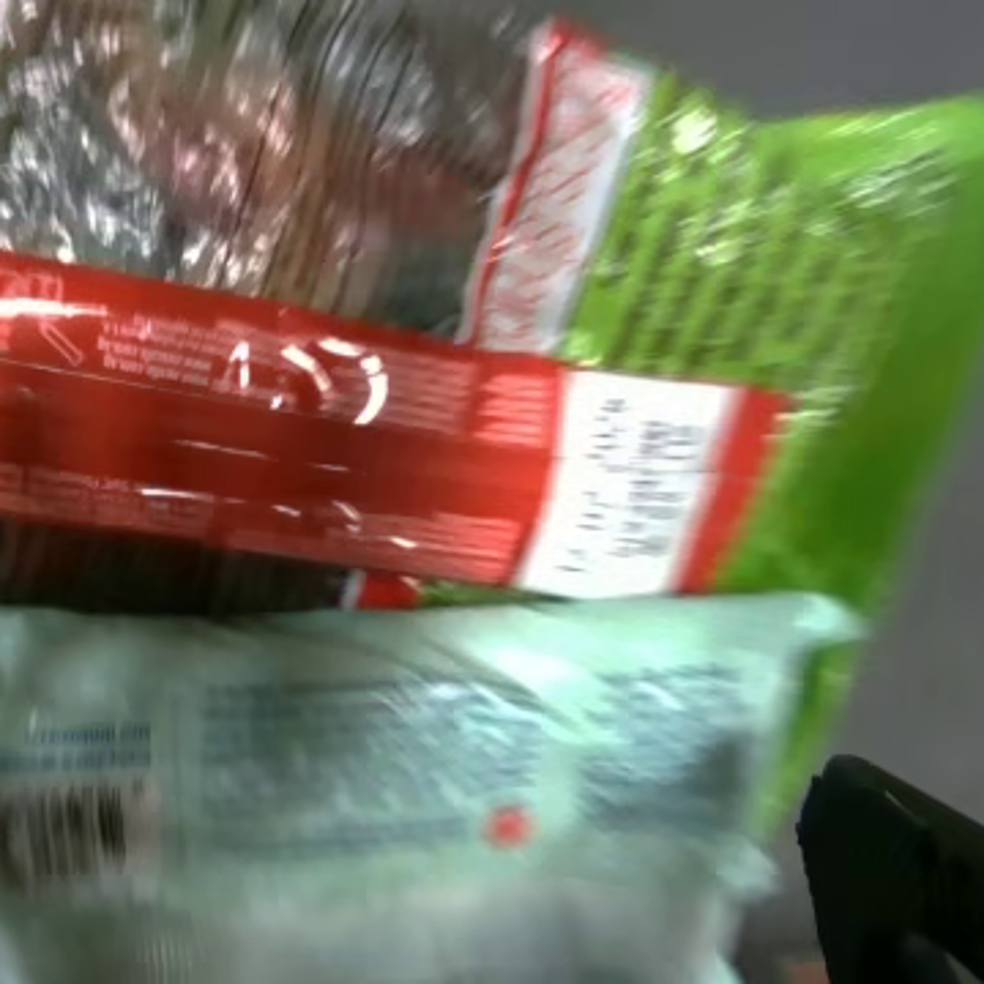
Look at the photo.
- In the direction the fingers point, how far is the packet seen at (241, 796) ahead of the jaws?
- 8 mm
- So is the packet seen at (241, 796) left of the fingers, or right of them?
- left
